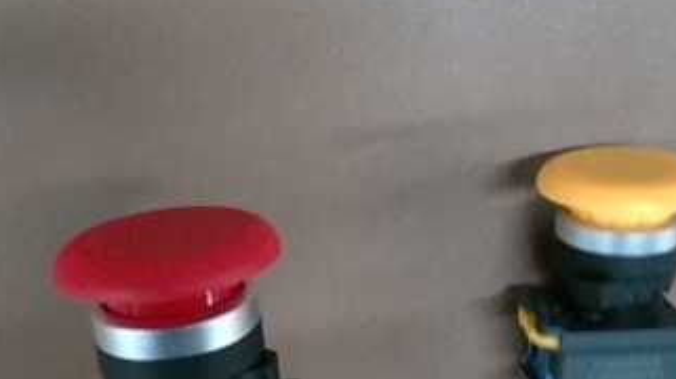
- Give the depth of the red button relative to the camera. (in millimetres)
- approximately 130 mm
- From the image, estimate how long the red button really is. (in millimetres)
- approximately 38 mm
